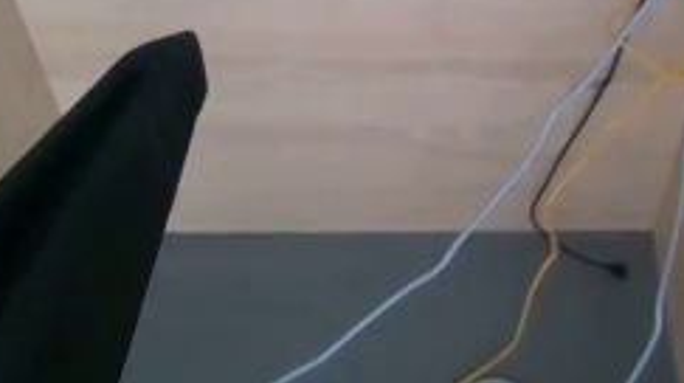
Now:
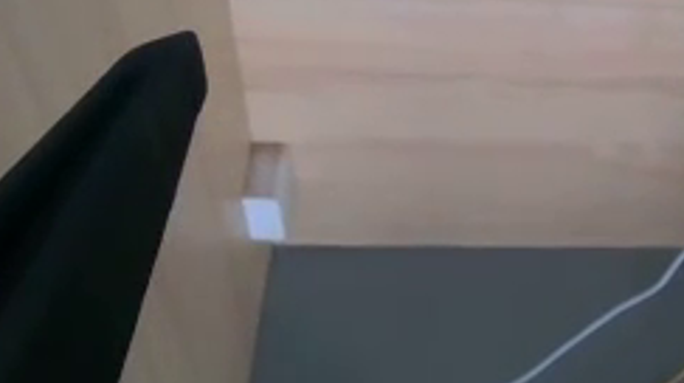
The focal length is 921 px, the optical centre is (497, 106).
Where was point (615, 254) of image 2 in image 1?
[452, 238]
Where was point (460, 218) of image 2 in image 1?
[293, 200]
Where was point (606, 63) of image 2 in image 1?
[400, 44]
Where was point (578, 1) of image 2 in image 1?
out of view
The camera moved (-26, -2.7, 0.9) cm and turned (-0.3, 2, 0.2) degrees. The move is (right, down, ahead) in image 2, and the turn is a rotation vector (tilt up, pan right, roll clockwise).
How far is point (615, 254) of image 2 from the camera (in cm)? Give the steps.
Same point in image 1: (452, 238)
Lens distortion: small
With the camera's turn undone = (452, 238) rotated by (0.3, -2, -0.2) degrees = (420, 234)
Disparity in x = 420 - 615 = -195 px
Pixels from centre = 420 - 497 = -77 px
Depth = (focal length * move right - pixels from centre * move ahead) / disparity = (921 * (-26) - (-77) * 0.9) / (-195) = (-23946 - (-69.3)) / (-195) = -23876.7 / (-195) = 122.4 cm
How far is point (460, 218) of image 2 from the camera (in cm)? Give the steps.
Same point in image 1: (293, 200)
Lens distortion: small
With the camera's turn undone = (293, 200) rotated by (0.3, -2, -0.2) degrees = (259, 197)
Disparity in x = 259 - 460 = -201 px
Pixels from centre = 259 - 497 = -238 px
Depth = (focal length * move right - pixels from centre * move ahead) / disparity = (921 * (-26) - (-238) * 0.9) / (-201) = (-23946 - (-214.2)) / (-201) = -23731.8 / (-201) = 118.1 cm
